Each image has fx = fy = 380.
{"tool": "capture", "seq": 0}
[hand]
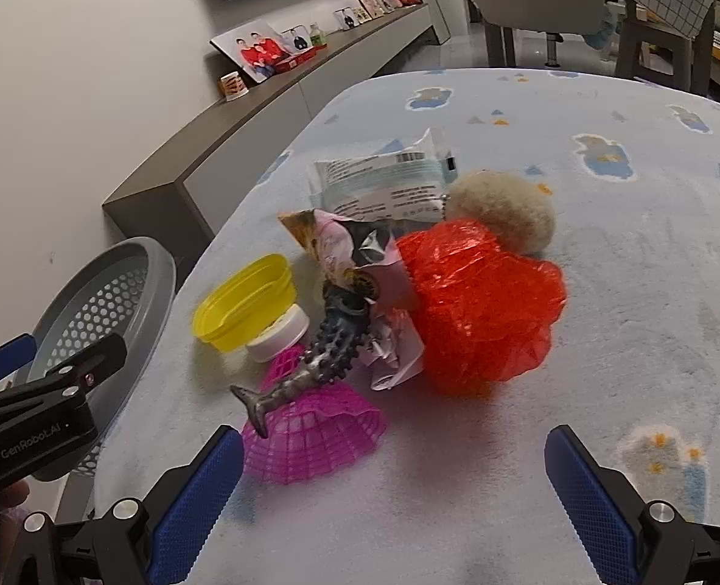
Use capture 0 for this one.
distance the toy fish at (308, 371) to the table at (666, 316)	19.6 cm.
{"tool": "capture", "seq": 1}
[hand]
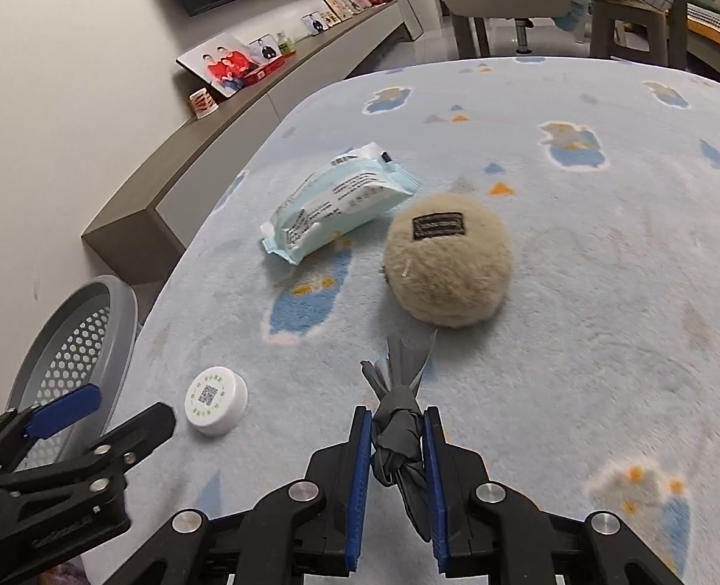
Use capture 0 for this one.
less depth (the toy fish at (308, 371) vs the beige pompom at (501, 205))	The toy fish.
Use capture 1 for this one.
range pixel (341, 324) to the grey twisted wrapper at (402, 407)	9.9 cm.
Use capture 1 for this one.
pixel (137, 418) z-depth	14.1 cm.
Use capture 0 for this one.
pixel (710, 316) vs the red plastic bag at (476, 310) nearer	The red plastic bag at (476, 310).
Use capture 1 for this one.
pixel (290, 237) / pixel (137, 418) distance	15.0 cm.
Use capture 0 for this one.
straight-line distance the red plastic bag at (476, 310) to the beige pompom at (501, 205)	8.3 cm.
